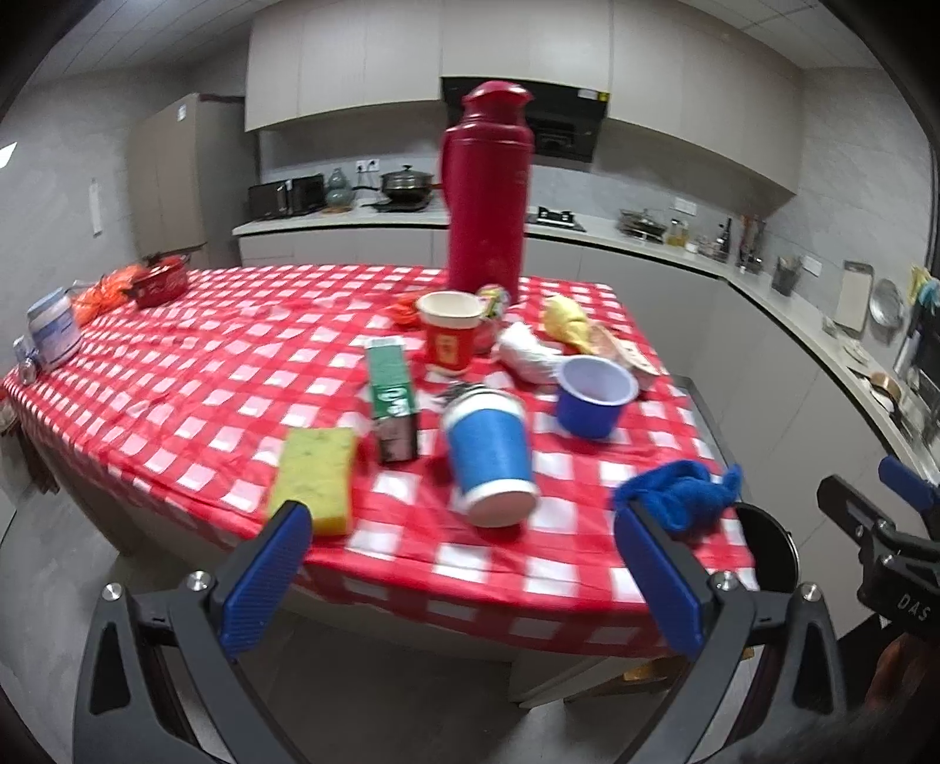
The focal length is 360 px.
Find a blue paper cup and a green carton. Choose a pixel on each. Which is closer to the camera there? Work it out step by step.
Blue paper cup: at (490, 455), depth ≈ 23.5 cm
Green carton: at (392, 405), depth ≈ 27.7 cm
Comparison: 23.5 < 27.7
Closer to the camera: blue paper cup
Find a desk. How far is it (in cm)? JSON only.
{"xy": [175, 411], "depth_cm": 32.6}
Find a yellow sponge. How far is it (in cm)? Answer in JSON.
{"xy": [314, 479], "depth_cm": 24.8}
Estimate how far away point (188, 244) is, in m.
1.629
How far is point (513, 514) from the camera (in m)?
0.237
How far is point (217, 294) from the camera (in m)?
0.643
